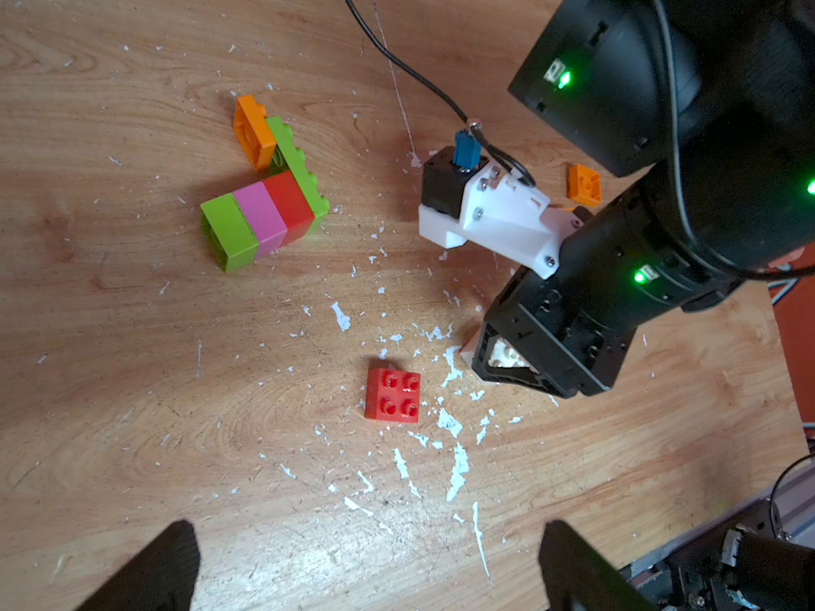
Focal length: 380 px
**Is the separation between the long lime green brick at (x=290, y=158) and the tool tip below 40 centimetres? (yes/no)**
yes

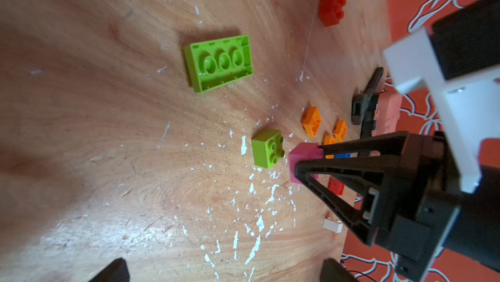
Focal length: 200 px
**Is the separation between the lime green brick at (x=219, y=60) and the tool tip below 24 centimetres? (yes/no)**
yes

